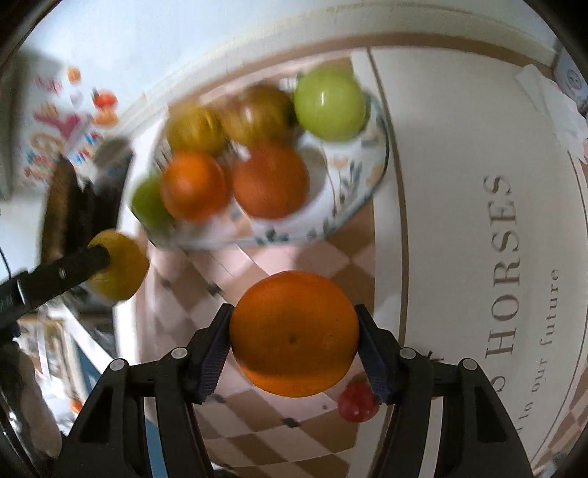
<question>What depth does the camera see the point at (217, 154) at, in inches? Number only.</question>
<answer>8.2</answer>
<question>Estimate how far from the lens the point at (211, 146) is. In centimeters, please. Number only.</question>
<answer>18.0</answer>
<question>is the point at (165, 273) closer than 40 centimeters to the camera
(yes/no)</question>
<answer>Yes.</answer>
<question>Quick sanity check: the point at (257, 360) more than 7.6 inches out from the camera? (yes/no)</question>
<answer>No.</answer>
